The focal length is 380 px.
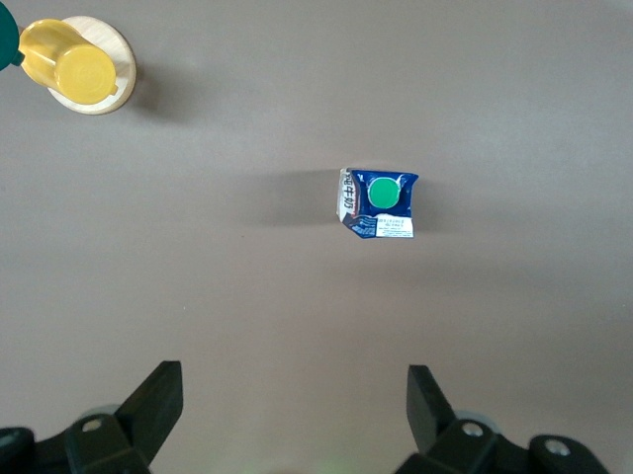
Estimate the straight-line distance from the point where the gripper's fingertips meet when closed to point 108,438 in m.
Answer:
0.080

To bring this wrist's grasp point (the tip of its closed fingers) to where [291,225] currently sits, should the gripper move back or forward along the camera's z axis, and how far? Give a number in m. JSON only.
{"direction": "forward", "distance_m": 0.438}

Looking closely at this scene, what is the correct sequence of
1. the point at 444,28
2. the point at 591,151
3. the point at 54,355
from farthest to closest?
the point at 54,355 > the point at 591,151 > the point at 444,28

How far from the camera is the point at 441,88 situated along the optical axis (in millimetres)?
568

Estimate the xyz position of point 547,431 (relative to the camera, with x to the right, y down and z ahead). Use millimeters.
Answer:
(406, 339, 677)

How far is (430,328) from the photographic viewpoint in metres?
0.638

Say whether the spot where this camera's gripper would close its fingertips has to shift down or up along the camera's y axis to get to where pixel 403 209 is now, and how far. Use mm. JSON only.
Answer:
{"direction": "up", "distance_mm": 95}

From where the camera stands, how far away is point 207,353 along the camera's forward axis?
2.093ft

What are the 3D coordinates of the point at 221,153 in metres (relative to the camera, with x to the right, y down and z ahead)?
(-0.149, -0.133, 0.580)

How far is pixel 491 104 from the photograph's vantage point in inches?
22.58

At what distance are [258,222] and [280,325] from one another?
0.174 meters

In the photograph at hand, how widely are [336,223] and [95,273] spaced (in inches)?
15.49

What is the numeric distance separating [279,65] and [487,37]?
307mm

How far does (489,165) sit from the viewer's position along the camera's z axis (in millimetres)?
590

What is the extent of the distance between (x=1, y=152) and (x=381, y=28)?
0.595 meters

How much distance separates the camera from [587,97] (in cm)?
57.4

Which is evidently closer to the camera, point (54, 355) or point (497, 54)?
point (497, 54)

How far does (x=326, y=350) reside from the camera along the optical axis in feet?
2.103

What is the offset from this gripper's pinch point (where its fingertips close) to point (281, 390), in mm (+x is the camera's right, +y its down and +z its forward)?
(-55, 193, 489)

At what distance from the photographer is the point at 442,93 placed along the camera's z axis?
57.0 cm

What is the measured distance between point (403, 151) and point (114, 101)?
42.5 cm

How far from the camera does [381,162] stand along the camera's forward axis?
0.587m

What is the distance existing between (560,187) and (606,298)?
0.210 metres

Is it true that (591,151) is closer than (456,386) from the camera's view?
Yes

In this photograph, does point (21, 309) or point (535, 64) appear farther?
point (21, 309)

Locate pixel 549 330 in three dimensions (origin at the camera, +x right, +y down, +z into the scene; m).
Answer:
(0.388, 0.151, 0.642)

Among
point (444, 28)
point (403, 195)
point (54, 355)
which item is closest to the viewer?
point (403, 195)
